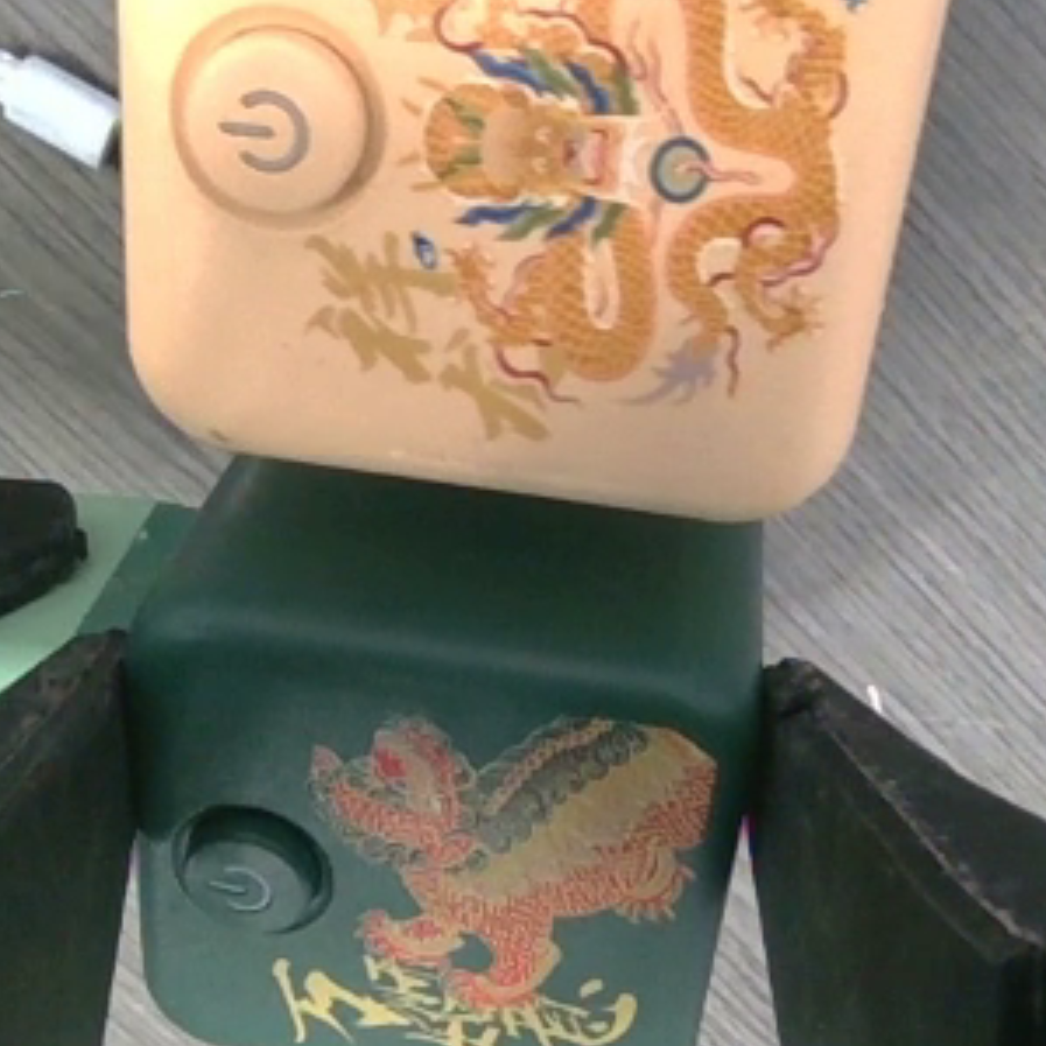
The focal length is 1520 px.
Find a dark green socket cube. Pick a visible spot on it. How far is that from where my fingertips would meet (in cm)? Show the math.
Where the fingertips would meet: pixel (447, 686), depth ~ 14.9 cm
Dark green socket cube: pixel (439, 666), depth ~ 12.7 cm
Ahead = object depth - fingertip depth = 12.7 - 14.9 = -2.2 cm
Right of the fingertips ~ 0.0 cm
Down from the fingertips ~ -0.4 cm
Distance = sqrt(ahead**2 + right**2 + down**2) = sqrt((-2.2)**2 + 0.0**2 + (-0.4)**2) = 2.2 cm
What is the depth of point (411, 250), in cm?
10.8
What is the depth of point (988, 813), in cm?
9.9
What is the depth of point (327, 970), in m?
0.145
